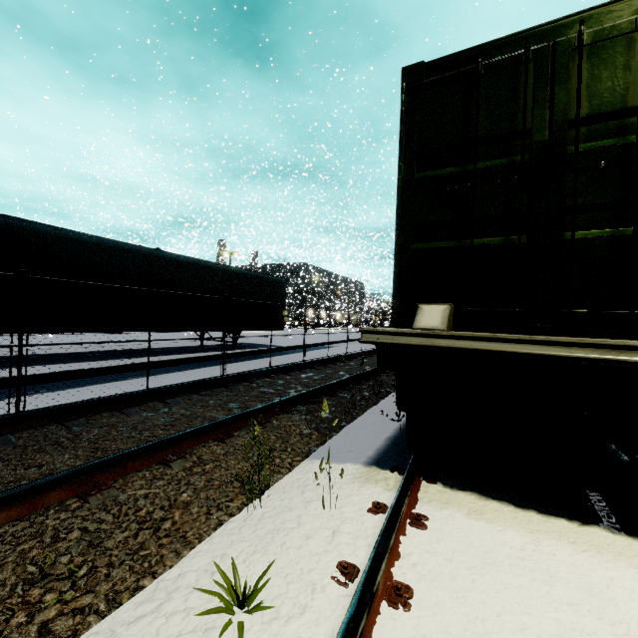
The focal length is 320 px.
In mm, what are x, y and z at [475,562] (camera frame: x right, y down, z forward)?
(971, 1517, 1985)

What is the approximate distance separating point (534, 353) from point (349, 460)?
212 centimetres

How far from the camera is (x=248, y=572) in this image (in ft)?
6.11

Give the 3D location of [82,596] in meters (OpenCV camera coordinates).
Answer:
(-1.32, 1.55, 1.78)

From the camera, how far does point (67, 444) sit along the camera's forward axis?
3584 millimetres

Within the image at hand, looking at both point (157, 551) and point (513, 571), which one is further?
point (157, 551)

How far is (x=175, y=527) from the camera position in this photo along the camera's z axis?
2369 mm

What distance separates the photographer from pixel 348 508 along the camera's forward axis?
2453 mm

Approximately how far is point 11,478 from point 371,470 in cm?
325

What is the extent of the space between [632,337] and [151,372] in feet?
38.1

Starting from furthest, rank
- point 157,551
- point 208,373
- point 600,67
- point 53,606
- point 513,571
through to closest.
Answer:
point 208,373, point 600,67, point 157,551, point 513,571, point 53,606

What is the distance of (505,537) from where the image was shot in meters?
2.22

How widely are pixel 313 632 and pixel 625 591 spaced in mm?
1804

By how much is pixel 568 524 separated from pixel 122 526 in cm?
331

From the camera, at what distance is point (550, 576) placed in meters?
1.91

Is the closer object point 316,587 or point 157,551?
point 316,587

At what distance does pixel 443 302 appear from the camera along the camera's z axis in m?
3.07

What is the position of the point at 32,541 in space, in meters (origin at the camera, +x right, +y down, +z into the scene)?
(-1.84, 1.43, 2.05)

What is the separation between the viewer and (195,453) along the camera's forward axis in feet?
11.3

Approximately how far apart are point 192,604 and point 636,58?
4740 mm

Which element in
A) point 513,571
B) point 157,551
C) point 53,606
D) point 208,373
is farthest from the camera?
point 208,373

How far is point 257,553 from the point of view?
6.60ft
